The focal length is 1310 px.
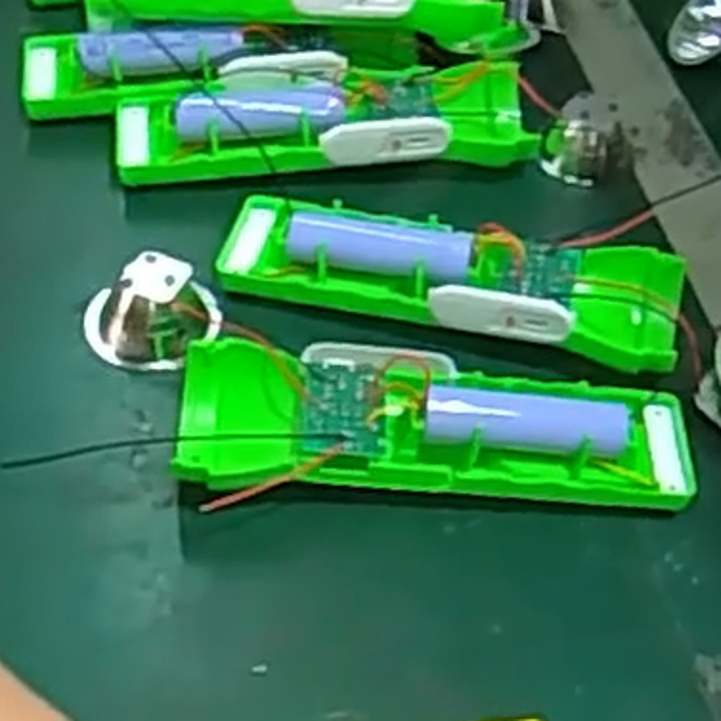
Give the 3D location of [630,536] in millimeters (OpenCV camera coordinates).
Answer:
(87, 56, 418)

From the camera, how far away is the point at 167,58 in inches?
20.67

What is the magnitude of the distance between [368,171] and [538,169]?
7.1cm

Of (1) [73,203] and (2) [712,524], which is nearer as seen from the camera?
(2) [712,524]

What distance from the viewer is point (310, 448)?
40.3 centimetres

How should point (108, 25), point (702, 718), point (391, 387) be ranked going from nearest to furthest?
point (702, 718) → point (391, 387) → point (108, 25)

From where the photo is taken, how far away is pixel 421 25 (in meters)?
0.527

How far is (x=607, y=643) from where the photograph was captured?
394 mm

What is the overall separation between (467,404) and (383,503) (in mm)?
42

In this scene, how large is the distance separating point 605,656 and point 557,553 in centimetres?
3.7

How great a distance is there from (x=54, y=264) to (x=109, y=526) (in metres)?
0.116

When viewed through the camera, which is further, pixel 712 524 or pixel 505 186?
pixel 505 186

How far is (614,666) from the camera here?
38.8 centimetres

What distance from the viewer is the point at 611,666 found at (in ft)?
1.273

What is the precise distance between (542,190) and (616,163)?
0.110 ft

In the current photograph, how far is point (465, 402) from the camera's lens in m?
0.415

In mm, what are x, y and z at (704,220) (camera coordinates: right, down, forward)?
(136, -55, 506)

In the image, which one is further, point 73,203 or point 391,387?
point 73,203

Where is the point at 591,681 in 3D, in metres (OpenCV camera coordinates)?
(0.068, 0.094, 0.384)

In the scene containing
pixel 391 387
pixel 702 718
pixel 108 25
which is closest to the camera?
pixel 702 718

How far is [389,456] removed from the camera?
1.338 ft

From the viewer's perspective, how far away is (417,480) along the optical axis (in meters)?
0.410

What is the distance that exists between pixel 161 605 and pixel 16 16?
0.329m
